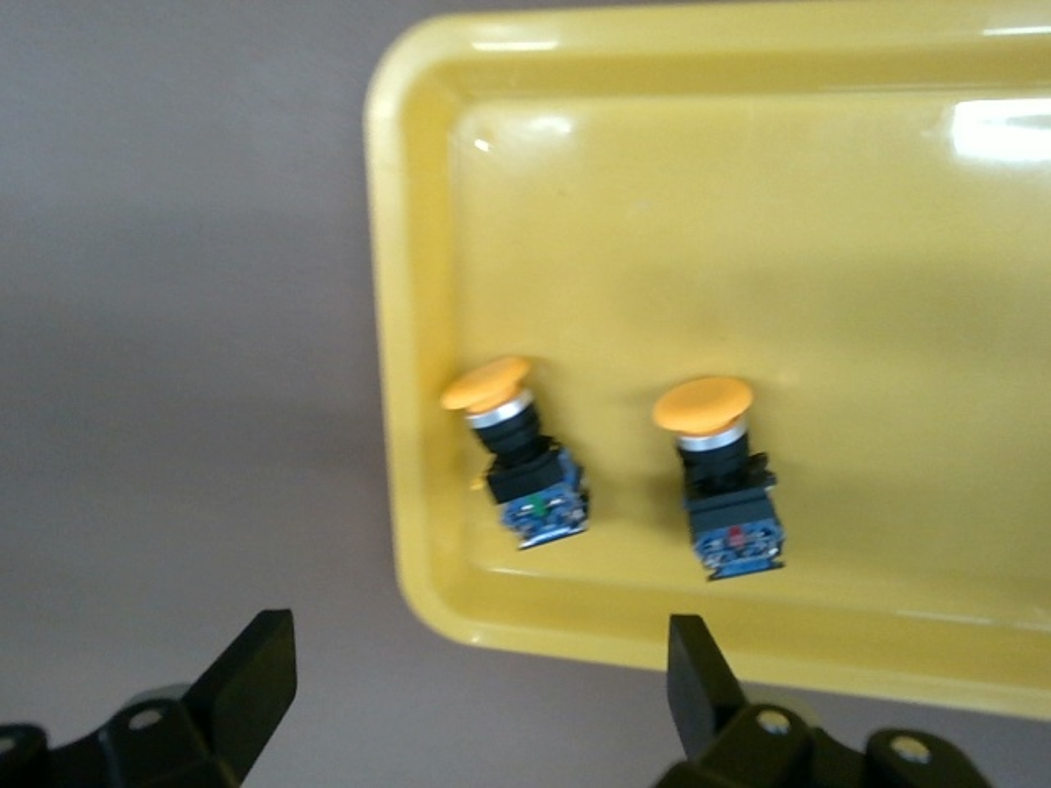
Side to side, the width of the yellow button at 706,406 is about 3.7 cm.
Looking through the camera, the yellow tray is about 24.4 cm away.
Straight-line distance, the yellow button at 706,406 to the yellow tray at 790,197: 8.7 cm.
